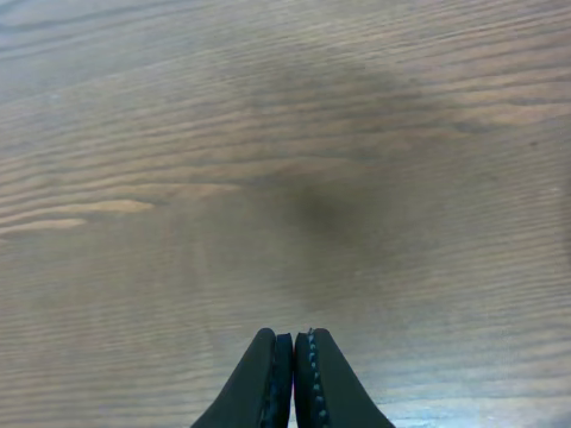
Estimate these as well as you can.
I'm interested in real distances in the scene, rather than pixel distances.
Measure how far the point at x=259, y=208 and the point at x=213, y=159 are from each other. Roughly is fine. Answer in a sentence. I get 6 centimeters.
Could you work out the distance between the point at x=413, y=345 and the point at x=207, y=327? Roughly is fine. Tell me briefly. Around 14 centimeters, point to point.
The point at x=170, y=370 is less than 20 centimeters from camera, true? No
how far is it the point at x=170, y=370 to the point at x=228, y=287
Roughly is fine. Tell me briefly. Roughly 7 centimeters in a straight line.
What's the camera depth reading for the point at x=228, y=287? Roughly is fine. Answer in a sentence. The point at x=228, y=287 sits about 28 centimeters away.
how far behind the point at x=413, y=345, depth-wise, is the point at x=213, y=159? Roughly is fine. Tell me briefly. 7 centimeters.
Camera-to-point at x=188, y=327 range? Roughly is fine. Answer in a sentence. It's about 28 centimeters away.
